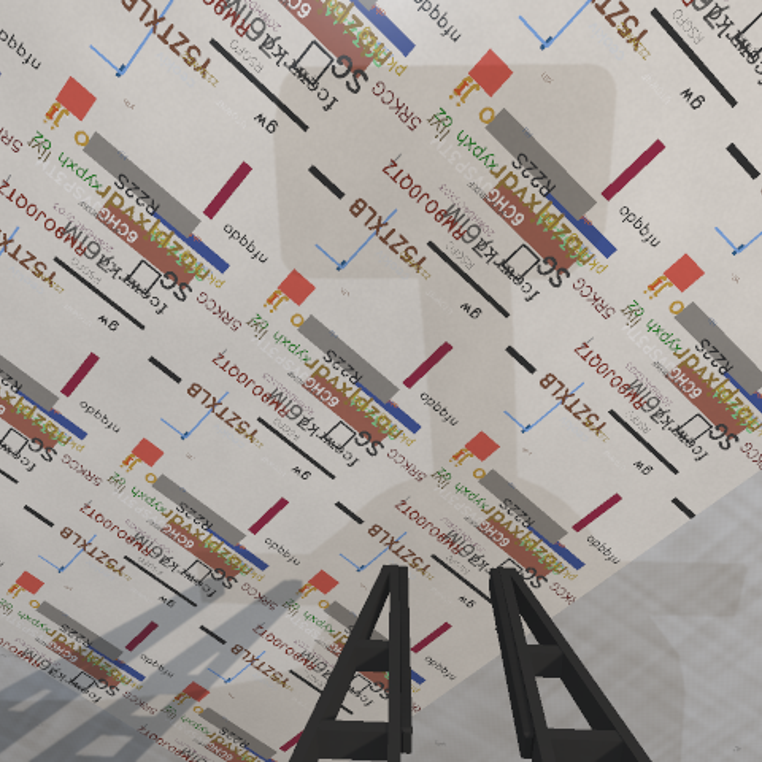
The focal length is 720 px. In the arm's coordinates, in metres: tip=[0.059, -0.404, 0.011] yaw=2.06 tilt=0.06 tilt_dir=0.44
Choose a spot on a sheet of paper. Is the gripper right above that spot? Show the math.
Sheet of paper: pixel (318, 318)
Going straight down, the gripper lands at: (436, 448)
Offset right in the image ≈ -0.028 m
Offset up in the image ≈ 0.033 m
Image right, in the arm's axes = (cos(yaw), sin(yaw)) = (cos(2.06), sin(2.06)) = (-0.470, 0.883)
Image up, in the arm's axes = (-sin(yaw), cos(yaw)) = (-0.883, -0.470)
Move = offset right × image right + offset up × image up = -0.028 × (-0.470, 0.883) + 0.033 × (-0.883, -0.470) = (-0.016, -0.040) m
Goal = tip + move = (0.059, -0.404) + (-0.016, -0.040) = (0.043, -0.444) m
Length of the move = √((-0.016)² + (-0.040)²) = 0.043 m
Lined up (within 0.02 m)? 0.043 ≥ 0.02, so no
